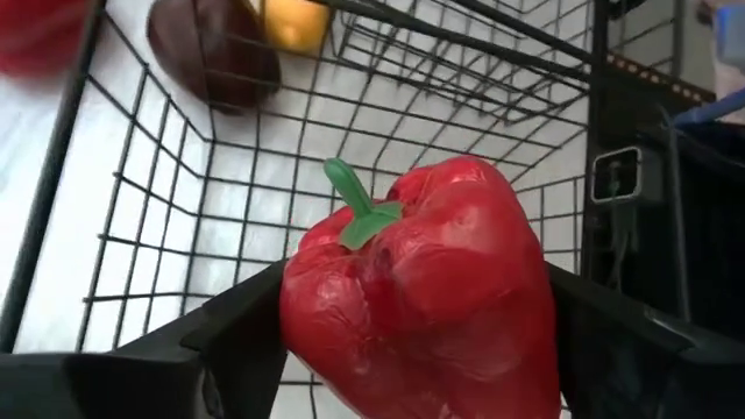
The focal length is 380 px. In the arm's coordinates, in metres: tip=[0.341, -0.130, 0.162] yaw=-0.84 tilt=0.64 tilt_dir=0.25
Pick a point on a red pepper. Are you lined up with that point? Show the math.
Red pepper: pixel (420, 290)
Where the gripper would land if lowered straight down: (411, 278)
Gap right in the image ≈ -0.015 m, after correcting for the viewing angle (in raw pixels, the point is right of the landing spot)
Gap up in the image ≈ -0.004 m
Image right, in the arm's axes = (cos(yaw), sin(yaw)) = (cos(-0.84), sin(-0.84)) = (0.667, -0.745)
Image up, in the arm's axes = (-sin(yaw), cos(yaw)) = (0.745, 0.667)
Move = gap right * image right + gap up * image up = -0.015 * (0.667, -0.745) + (-0.004) * (0.745, 0.667) = (-0.013, 0.009) m
New position = tip + move = (0.341, -0.130) + (-0.013, 0.009) = (0.328, -0.121) m
Distance to move = sqrt((-0.013)^2 + 0.009^2) = 0.016 m
Lined up (within 0.02 m)? 0.016 < 0.02, so yes
